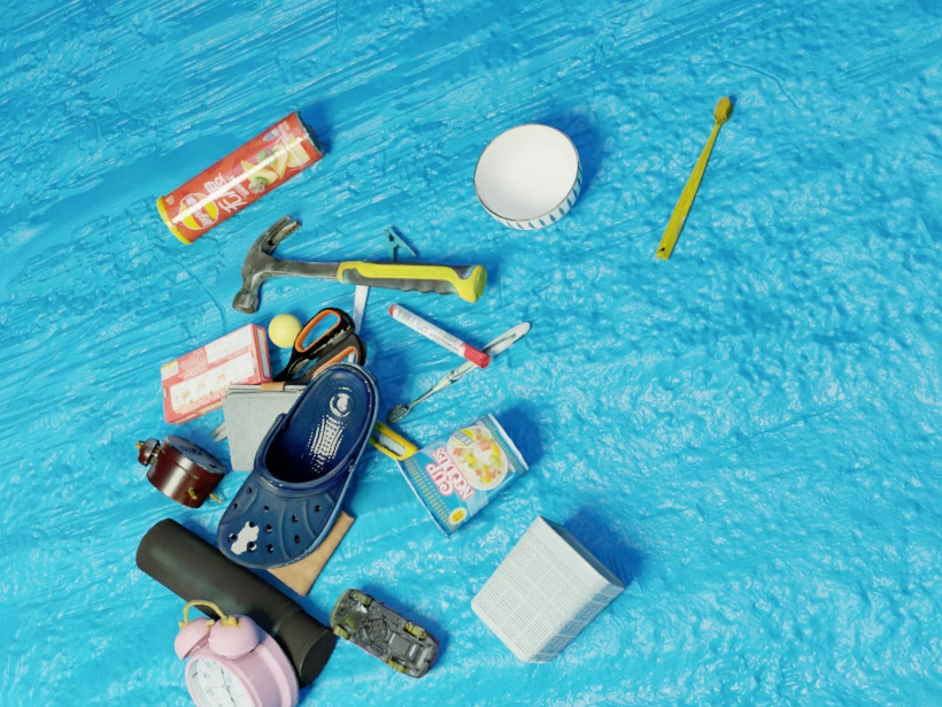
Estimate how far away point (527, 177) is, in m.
1.13
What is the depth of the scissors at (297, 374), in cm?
123.5
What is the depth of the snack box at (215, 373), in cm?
126.1
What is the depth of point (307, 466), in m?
1.06
